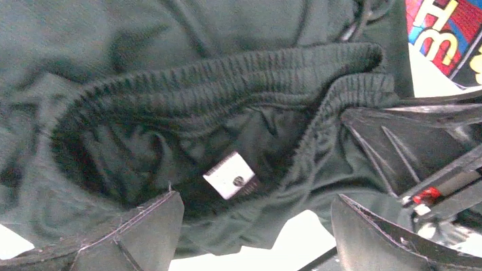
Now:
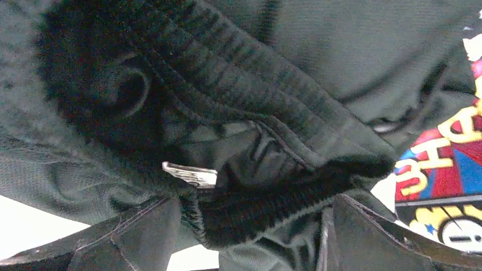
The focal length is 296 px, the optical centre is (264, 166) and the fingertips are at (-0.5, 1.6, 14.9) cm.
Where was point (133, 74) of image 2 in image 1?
[149, 136]
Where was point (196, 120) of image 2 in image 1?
[201, 135]
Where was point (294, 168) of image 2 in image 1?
[304, 116]
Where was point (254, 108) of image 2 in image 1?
[228, 101]
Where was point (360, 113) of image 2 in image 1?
[313, 39]
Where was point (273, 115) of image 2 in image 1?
[251, 93]
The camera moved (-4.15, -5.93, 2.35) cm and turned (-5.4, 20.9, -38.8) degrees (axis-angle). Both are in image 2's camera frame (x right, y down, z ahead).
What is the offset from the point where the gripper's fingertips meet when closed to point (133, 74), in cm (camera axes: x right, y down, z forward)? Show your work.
In image 1: (149, 136)
Lens distortion: small
Corrected for the turn = (149, 136) rotated by (5.4, -20.9, 38.8) degrees = (73, -25)
Parallax in y = -25 - 74 = -99 px
Pixels from centre = -25 - 166 = -191 px
Depth = (focal length × move down - pixels from centre × move ahead) / parallax = (296 × (-5.93) - (-191) × 2.35) / (-99) = (-1755.28 - (-448.85)) / (-99) = -1306.43 / (-99) = 13.2 cm
Right of the camera = (x - centre x) × depth / focal length = (133 - 264) × 13.2 / 296 = -5.8 cm
Down from the camera = (y - centre y) × depth / focal length = (74 - 166) × 13.2 / 296 = -4.1 cm
From the fingertips = (right, down, depth) - fingertips = (-5.8, -4.1, 13.2) - (-0.5, 1.6, 14.9) = (-5.3, -5.7, -1.7) cm
Would the fingertips close on that exact spot? no
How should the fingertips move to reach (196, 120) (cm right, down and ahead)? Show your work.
In image 1: (201, 135)
Lens distortion: small
Corrected for the turn = (201, 135) rotated by (5.4, -20.9, 38.8) degrees = (131, 25)
Parallax in y = 25 - 120 = -95 px
Pixels from centre = 25 - 166 = -141 px
Depth = (focal length × move down - pixels from centre × move ahead) / parallax = (296 × (-5.93) - (-141) × 2.35) / (-95) = (-1755.28 - (-331.35)) / (-95) = -1423.93 / (-95) = 15.0 cm
Right of the camera = (x - centre x) × depth / focal length = (196 - 264) × 15.0 / 296 = -3.4 cm
Down from the camera = (y - centre y) × depth / focal length = (120 - 166) × 15.0 / 296 = -2.3 cm
From the fingertips = (right, down, depth) - fingertips = (-3.4, -2.3, 15.0) - (-0.5, 1.6, 14.9) = (-2.9, -3.9, 0.1) cm
Would the fingertips close on that exact spot? no
